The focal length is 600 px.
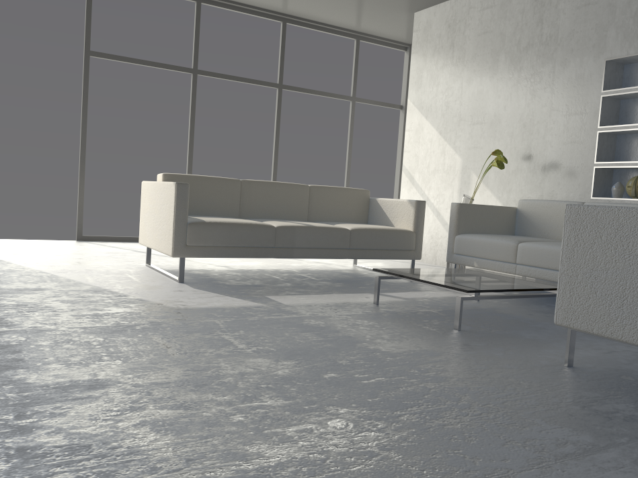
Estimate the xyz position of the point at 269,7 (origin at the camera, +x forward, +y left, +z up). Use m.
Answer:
(6.19, 0.51, 2.41)

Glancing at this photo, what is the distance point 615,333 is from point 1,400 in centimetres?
182

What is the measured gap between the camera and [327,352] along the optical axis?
2147 mm

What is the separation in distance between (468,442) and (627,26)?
3.73 m

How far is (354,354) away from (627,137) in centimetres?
319

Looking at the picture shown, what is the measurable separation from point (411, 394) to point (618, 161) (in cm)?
338

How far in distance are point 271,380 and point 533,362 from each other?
1.03m

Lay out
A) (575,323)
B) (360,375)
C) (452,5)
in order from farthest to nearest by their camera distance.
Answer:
(452,5) → (575,323) → (360,375)

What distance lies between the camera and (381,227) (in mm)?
4234

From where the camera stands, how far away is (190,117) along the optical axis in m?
6.03

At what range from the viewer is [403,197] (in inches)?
241

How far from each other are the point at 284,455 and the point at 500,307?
2.44 m

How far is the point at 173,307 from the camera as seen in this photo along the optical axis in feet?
9.14

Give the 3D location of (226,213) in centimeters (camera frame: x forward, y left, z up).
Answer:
(425, 66, 18)

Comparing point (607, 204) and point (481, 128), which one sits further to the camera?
point (481, 128)

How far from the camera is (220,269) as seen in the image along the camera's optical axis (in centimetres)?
425

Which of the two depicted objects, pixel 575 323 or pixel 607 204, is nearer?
pixel 575 323

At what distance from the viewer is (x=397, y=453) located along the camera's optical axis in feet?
4.33

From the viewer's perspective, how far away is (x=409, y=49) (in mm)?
7256

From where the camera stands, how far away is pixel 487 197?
16.8ft

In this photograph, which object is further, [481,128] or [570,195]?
[481,128]

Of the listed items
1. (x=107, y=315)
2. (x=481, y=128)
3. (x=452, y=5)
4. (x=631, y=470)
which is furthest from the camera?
(x=452, y=5)

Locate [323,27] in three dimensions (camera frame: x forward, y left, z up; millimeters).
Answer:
(6688, -45, 2378)
